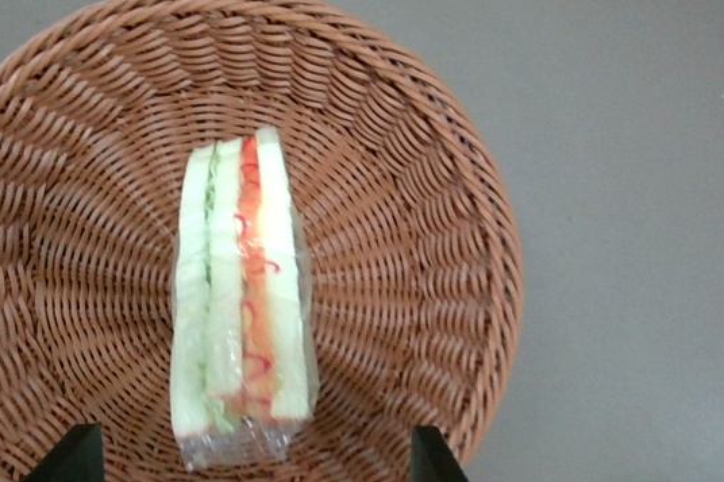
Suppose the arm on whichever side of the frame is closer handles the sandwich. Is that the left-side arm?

yes

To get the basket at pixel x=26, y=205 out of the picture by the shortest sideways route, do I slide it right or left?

left

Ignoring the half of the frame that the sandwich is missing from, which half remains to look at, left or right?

left

